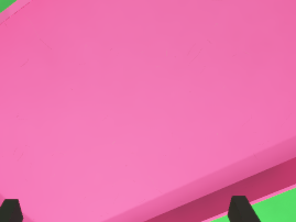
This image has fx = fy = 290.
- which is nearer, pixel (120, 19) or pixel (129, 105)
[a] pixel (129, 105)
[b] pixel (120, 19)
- [b]
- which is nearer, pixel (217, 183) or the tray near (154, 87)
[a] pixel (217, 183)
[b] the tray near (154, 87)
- [b]
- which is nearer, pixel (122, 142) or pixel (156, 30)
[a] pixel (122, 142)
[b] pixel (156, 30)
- [b]
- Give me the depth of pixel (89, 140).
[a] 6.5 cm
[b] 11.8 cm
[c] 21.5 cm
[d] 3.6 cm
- [c]
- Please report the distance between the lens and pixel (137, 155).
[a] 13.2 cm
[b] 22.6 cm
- [b]
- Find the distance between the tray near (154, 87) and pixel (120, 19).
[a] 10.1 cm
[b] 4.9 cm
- [b]
